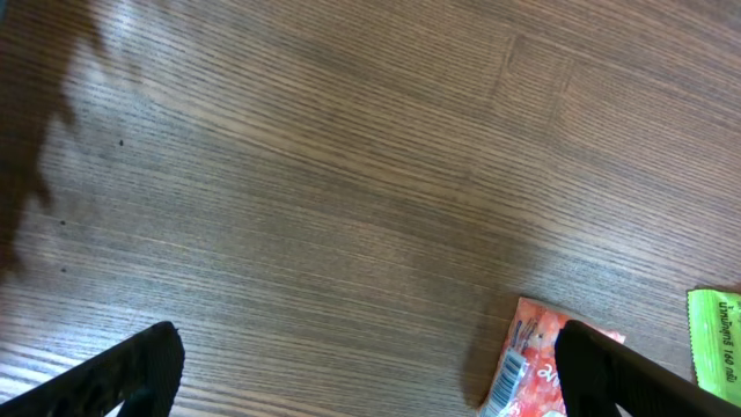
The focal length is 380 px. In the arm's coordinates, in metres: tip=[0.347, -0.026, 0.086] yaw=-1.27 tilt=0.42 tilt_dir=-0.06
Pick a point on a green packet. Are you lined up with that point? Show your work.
Green packet: at (713, 306)
Spot straight below the gripper: (339, 261)
Offset right in the picture: about 0.225 m
Offset up in the picture: about -0.032 m
Picture right, in the arm's axes = (cos(yaw), sin(yaw)) = (cos(-1.27), sin(-1.27)) = (0.296, -0.955)
Picture up, in the arm's axes = (-sin(yaw), cos(yaw)) = (0.955, 0.296)
Move = offset right * picture right + offset up * picture up = 0.225 * (0.296, -0.955) + (-0.032) * (0.955, 0.296) = (0.036, -0.224) m
New position = tip + move = (0.347, -0.026) + (0.036, -0.224) = (0.383, -0.250) m
Length of the move = sqrt(0.036^2 + (-0.224)^2) = 0.227 m
Lined up (within 0.02 m)? 0.227 >= 0.02, so no
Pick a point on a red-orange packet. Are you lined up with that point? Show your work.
Red-orange packet: at (523, 395)
Spot straight below the gripper: (339, 261)
Offset right in the picture: about 0.094 m
Offset up in the picture: about -0.069 m
Picture right, in the arm's axes = (cos(yaw), sin(yaw)) = (cos(-1.27), sin(-1.27)) = (0.296, -0.955)
Picture up, in the arm's axes = (-sin(yaw), cos(yaw)) = (0.955, 0.296)
Move = offset right * picture right + offset up * picture up = 0.094 * (0.296, -0.955) + (-0.069) * (0.955, 0.296) = (-0.038, -0.110) m
New position = tip + move = (0.347, -0.026) + (-0.038, -0.110) = (0.309, -0.136) m
Length of the move = sqrt((-0.038)^2 + (-0.110)^2) = 0.116 m
Lined up (within 0.02 m)? 0.116 >= 0.02, so no
